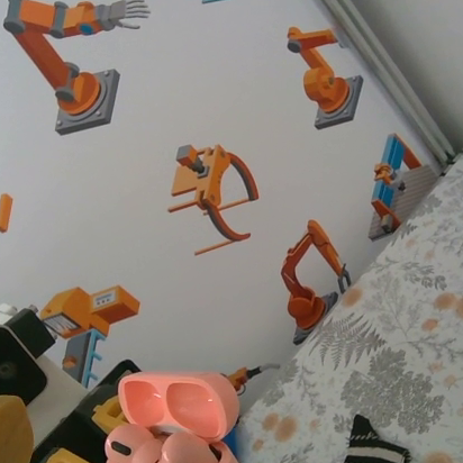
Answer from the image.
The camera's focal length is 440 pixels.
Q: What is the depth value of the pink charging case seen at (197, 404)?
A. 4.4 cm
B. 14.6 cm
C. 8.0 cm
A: B
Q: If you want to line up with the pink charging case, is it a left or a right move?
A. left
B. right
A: A
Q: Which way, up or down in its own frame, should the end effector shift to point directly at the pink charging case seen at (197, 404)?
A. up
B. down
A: B
